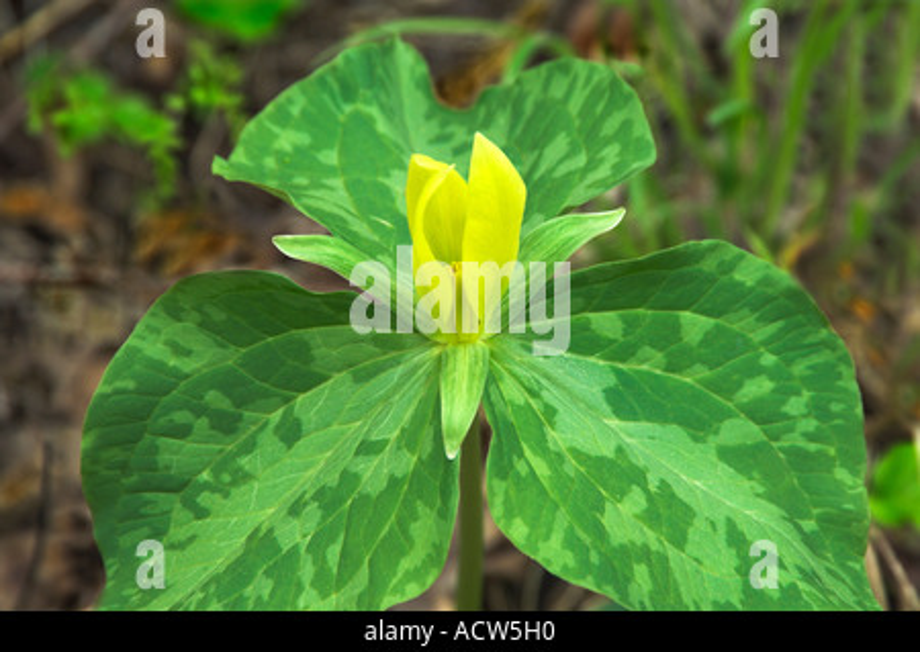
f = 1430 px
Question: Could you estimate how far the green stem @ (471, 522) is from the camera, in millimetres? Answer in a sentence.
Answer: The camera is 332 millimeters from the green stem @ (471, 522).

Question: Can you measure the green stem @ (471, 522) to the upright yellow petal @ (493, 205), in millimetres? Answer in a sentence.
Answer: It's about 85 millimeters.

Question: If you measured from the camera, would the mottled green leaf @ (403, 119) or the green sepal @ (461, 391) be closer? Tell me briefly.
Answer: the green sepal

